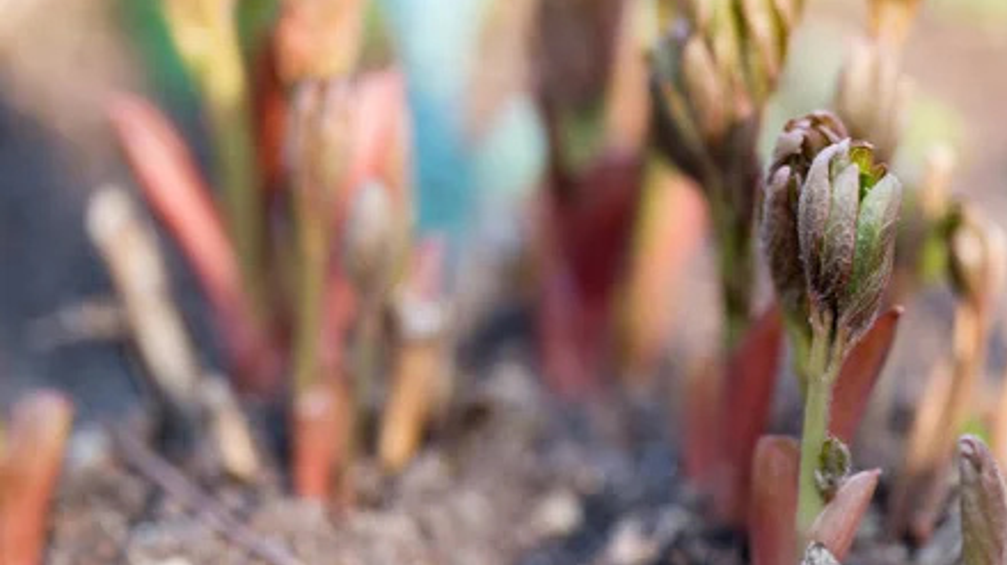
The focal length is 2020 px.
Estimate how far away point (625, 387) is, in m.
0.367
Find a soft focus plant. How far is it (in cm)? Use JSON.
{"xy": [587, 8], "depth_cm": 32.8}
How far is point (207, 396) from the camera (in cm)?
32.9
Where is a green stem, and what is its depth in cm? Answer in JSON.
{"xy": [239, 177], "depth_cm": 33.9}
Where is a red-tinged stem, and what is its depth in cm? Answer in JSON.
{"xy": [195, 234], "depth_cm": 33.9}
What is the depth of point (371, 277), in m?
0.306
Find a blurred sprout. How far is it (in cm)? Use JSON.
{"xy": [728, 65], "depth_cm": 28.1}
